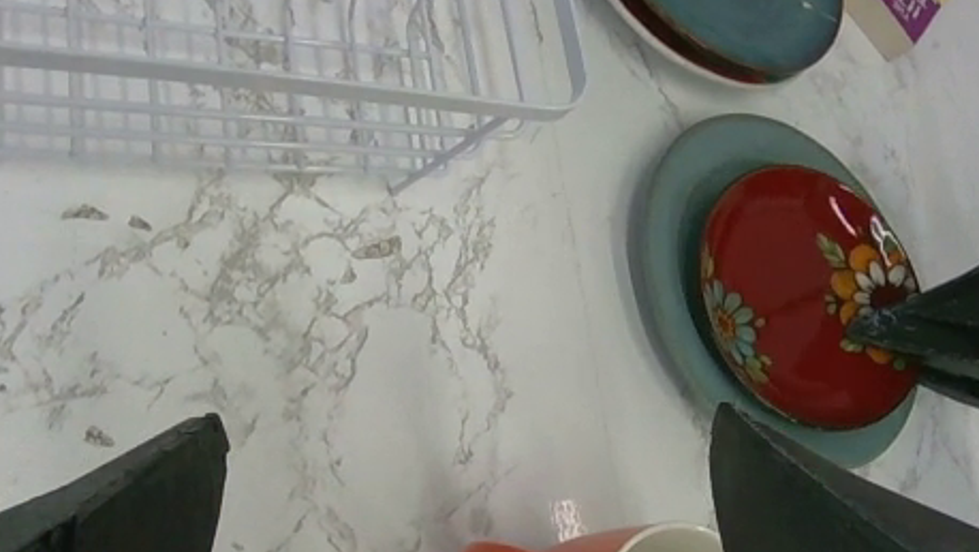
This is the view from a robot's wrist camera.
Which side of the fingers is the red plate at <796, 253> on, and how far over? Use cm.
19.4 cm to the right, more or less.
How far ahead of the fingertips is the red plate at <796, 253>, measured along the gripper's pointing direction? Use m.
Still 0.272 m.
